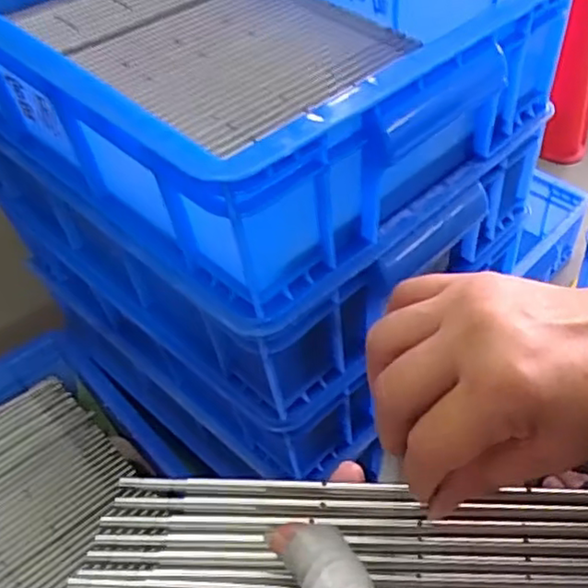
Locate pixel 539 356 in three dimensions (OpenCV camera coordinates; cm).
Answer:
(9.1, 2.3, 22.7)

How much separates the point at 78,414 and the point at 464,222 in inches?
20.20

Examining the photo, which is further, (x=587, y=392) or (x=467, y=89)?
(x=467, y=89)

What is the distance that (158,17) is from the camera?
1.832 feet

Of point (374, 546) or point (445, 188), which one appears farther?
point (445, 188)

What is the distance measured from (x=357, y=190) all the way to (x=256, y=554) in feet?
0.64

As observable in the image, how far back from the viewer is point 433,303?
269mm

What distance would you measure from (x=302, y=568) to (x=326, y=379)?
0.21 m

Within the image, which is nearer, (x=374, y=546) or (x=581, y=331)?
(x=581, y=331)

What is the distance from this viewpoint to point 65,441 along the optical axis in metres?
0.76

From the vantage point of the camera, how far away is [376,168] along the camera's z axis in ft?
1.19

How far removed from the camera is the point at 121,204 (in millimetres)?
428

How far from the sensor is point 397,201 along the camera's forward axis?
40.7 cm

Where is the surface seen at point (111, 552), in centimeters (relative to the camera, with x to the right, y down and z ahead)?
(-7.2, 10.7, 28.8)

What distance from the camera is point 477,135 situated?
1.381 feet

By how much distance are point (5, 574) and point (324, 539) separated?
1.749ft

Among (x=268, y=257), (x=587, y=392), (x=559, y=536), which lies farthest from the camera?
(x=268, y=257)

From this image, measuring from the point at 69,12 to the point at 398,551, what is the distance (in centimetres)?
48.7

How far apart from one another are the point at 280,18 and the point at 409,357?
394 mm

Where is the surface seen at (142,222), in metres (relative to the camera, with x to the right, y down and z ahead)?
(-0.086, -0.043, 0.421)

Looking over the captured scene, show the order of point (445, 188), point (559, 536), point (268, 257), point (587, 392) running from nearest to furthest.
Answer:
point (587, 392) → point (559, 536) → point (268, 257) → point (445, 188)

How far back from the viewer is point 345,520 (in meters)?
0.29

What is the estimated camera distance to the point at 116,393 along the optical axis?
2.362ft
